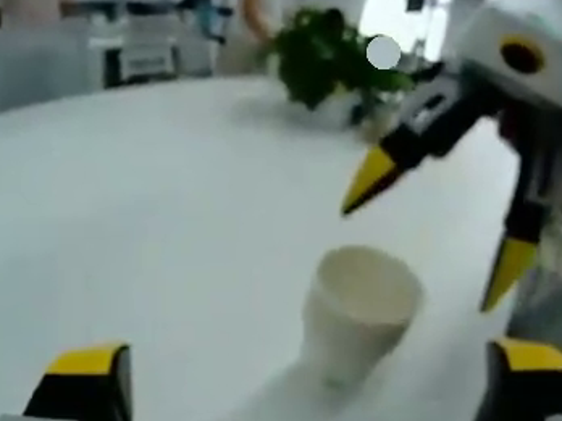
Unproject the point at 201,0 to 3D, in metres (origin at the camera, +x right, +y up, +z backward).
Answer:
(-1.314, 3.306, -4.620)

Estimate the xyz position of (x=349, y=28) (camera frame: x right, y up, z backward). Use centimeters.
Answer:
(17.0, 46.4, -77.5)

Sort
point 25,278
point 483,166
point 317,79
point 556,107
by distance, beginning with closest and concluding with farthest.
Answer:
point 556,107, point 25,278, point 317,79, point 483,166

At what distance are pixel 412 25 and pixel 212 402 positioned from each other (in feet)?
17.991

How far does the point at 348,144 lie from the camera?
0.797 m

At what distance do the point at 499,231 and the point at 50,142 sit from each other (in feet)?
2.954

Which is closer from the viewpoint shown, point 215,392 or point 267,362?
point 215,392

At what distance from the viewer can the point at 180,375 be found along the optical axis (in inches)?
9.86

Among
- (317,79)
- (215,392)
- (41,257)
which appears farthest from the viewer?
(317,79)

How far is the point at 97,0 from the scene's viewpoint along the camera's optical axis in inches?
144.23

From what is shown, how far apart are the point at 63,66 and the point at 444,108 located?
112.4cm

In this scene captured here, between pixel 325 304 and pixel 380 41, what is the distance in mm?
756

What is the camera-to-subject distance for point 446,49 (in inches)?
170.79

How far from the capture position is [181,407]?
225 millimetres

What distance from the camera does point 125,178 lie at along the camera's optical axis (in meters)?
0.512

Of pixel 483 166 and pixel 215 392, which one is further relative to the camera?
pixel 483 166

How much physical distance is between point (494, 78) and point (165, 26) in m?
3.104

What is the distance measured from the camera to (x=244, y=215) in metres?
0.471

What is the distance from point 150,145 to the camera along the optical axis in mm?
633

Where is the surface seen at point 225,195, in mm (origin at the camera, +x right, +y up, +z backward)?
(-83, 21, -508)

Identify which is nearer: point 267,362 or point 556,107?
point 556,107

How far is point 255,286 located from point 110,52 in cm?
280.2

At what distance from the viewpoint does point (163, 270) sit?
1.163ft
